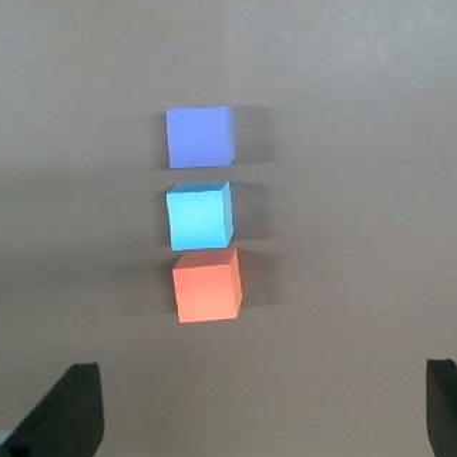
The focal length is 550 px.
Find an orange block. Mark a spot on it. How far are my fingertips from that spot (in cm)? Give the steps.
Where the fingertips would meet: pixel (264, 370), depth ≈ 16.4 cm
Orange block: pixel (207, 275), depth ≈ 58.6 cm
Ahead = object depth - fingertip depth = 58.6 - 16.4 = 42.2 cm
Right of the fingertips ≈ -8.9 cm
Down from the fingertips ≈ 5.2 cm
Distance = √(ahead² + right² + down²) = √(42.2² + (-8.9)² + 5.2²) = 43.4 cm
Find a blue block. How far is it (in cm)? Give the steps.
Pixel: (201, 218)
Opposite edges: (169, 217), (232, 213)
Apparent span = √((232 - 169)² + (217 - 213)²) = 63 px
Real span ≈ 6.5 cm
Depth = focal length · real span / apparent span = 550 · 6.5 / 63 = 56.7 cm
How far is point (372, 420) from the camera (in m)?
0.677
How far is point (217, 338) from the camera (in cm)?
65.8
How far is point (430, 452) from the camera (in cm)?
68.4
